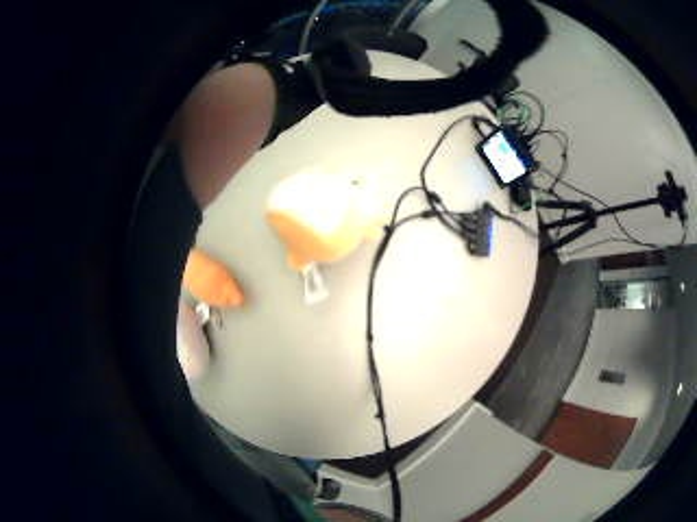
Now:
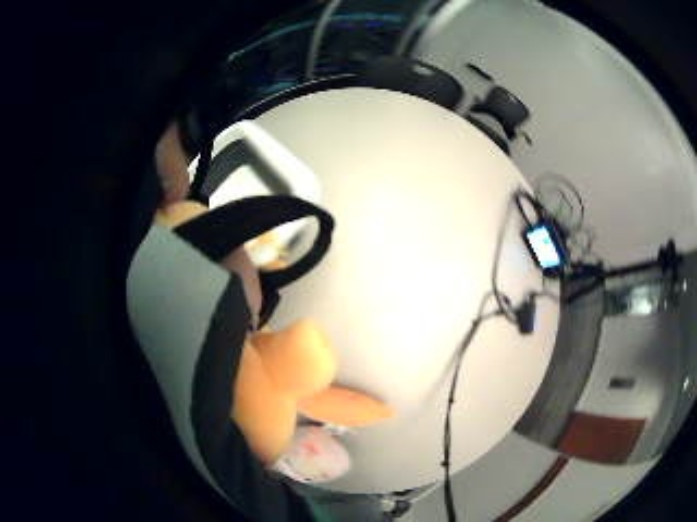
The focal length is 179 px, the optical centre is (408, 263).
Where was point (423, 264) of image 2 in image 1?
[332, 155]
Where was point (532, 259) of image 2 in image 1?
[492, 177]
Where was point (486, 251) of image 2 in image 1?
[416, 150]
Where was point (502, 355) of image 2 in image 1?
[438, 274]
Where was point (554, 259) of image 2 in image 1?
[518, 170]
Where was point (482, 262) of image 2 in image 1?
[408, 158]
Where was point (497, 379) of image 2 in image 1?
[433, 311]
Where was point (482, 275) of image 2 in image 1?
[405, 172]
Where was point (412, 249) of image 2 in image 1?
[324, 144]
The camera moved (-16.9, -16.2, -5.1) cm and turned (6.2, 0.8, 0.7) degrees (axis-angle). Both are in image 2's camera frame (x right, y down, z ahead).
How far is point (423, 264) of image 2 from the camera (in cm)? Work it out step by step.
Same point in image 1: (332, 155)
Lens distortion: too large to triangulate
Depth by eye ~ 32.7 cm
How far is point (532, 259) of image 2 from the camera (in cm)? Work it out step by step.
Same point in image 1: (492, 177)
Lens distortion: too large to triangulate
Depth by eye ~ 43.1 cm
